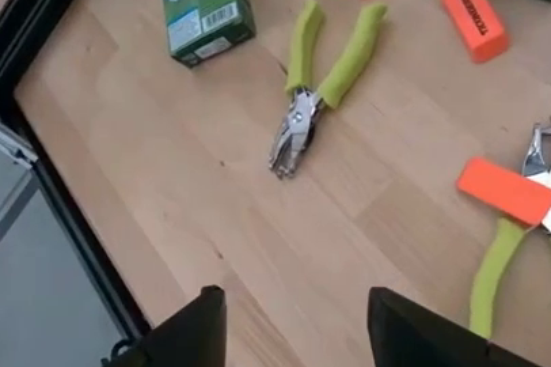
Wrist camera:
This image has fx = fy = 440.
- What's the minimum gripper opening that fits around the orange eraser at (521, 196)?
A) 1.0 centimeters
B) 2.1 centimeters
- B
- What's the depth of the orange eraser at (521, 196) in this frame?
A) 13.3 centimeters
B) 24.2 centimeters
- B
- Along whichever side is longest, how long is the orange eraser at (521, 196)?
A) 17.9 centimeters
B) 9.6 centimeters
C) 5.1 centimeters
- C
